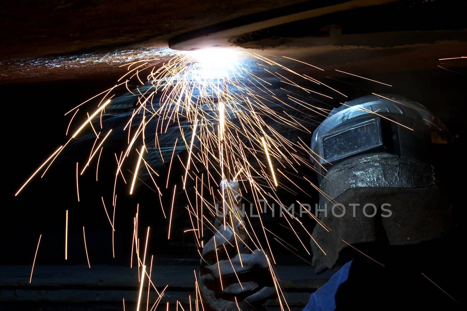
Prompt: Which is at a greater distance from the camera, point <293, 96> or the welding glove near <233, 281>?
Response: Point <293, 96>

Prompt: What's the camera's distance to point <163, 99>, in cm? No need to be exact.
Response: 133 cm

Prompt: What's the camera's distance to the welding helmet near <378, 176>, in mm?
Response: 910 mm

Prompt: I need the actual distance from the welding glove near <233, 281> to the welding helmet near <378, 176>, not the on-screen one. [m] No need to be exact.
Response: 0.33 m

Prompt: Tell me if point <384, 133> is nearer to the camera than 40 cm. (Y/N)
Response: N

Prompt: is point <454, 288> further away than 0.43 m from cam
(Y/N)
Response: Y

